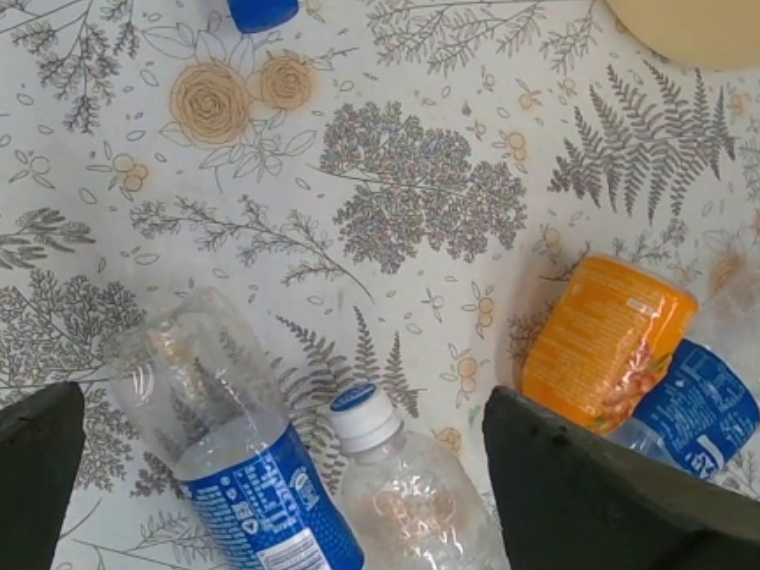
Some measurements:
To turn away from the blue cap at x=263, y=0, should the wrist camera pan right or left?

Right.

When swapping the white cap at x=365, y=417 and the blue-labelled bottle at x=192, y=379, which object travels toward the right of the frame: the blue-labelled bottle at x=192, y=379 or the white cap at x=365, y=417?

The blue-labelled bottle.

If the blue-labelled bottle at x=192, y=379 should be pushed away from the white cap at x=365, y=417, do the fingers go on its left or right side in the camera image?

Right.

